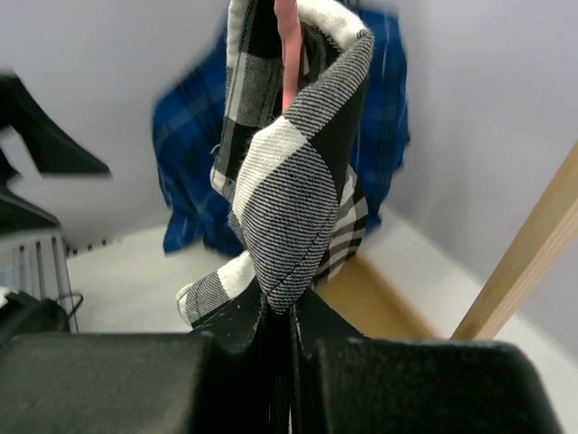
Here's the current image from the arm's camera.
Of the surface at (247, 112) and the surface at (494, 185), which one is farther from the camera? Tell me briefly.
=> The surface at (494, 185) is further.
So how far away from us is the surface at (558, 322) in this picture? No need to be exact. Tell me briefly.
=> Depth: 62 cm.
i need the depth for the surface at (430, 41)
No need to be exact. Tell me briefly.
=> Roughly 66 cm.
